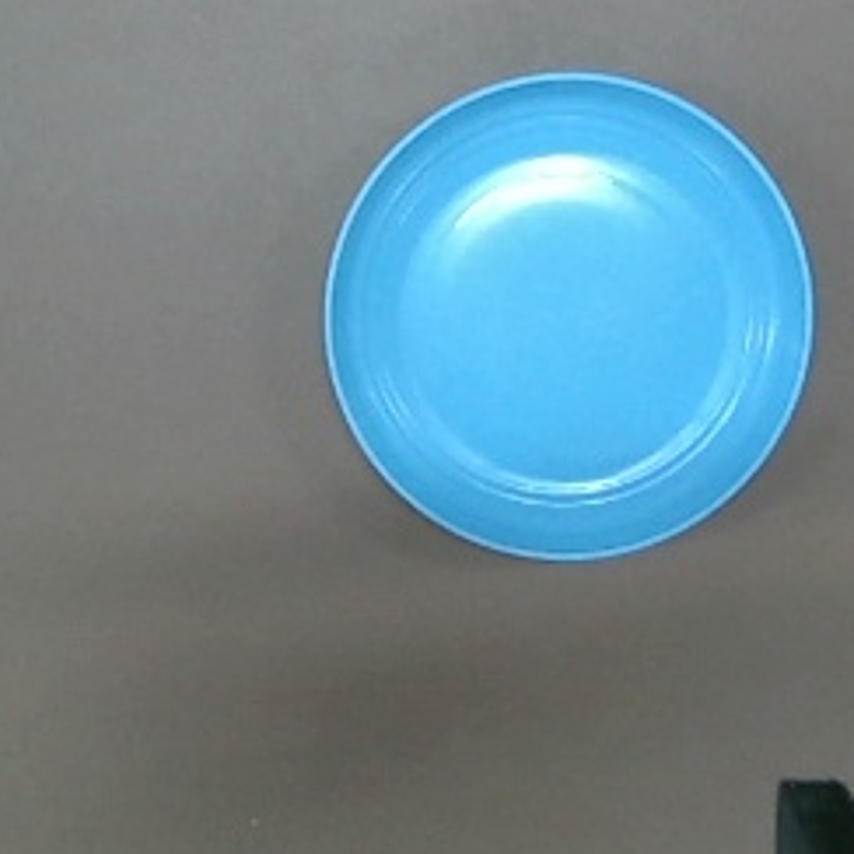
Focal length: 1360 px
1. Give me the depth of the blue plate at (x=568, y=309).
56.4 cm.
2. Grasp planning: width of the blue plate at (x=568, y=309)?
19.6 cm.
